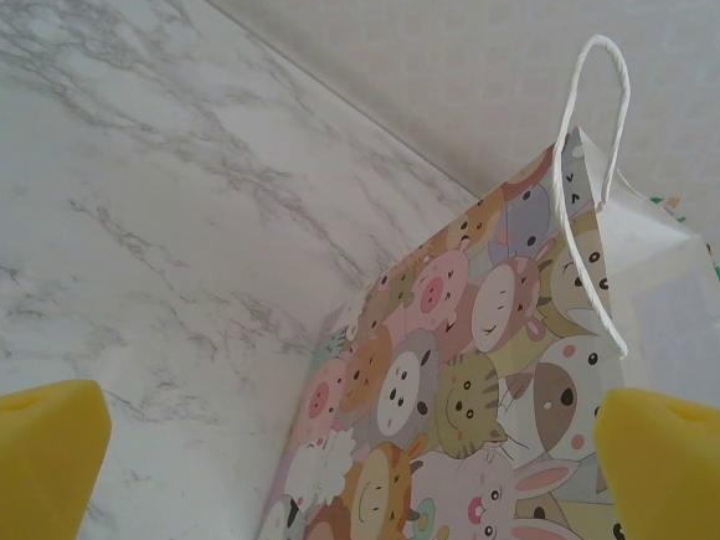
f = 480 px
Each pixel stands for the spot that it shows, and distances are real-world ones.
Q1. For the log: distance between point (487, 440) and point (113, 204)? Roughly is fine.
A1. 32 cm

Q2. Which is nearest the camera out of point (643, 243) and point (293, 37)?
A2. point (643, 243)

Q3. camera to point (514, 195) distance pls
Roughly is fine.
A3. 28 cm

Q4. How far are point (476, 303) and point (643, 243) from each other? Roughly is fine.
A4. 13 cm

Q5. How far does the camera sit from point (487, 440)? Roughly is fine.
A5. 21 cm

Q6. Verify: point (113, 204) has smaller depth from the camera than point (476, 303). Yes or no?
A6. no

